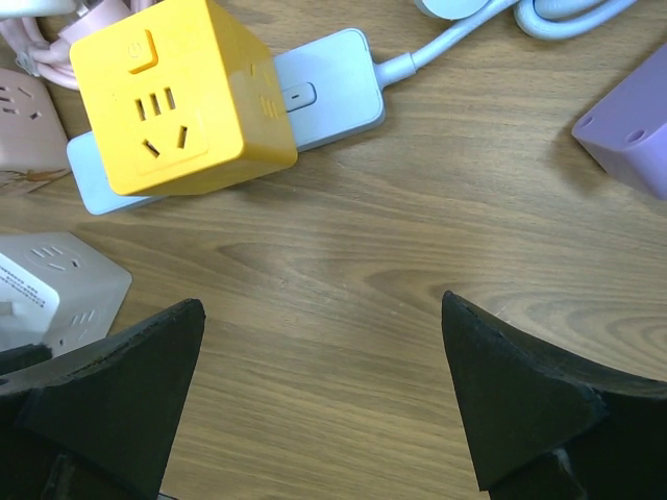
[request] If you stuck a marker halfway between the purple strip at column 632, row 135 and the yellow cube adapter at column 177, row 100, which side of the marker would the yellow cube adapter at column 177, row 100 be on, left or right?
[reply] left
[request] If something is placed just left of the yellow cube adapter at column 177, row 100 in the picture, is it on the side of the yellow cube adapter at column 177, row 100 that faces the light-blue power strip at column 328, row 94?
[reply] no
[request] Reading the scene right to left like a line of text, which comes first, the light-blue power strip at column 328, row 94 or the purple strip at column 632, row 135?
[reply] the purple strip
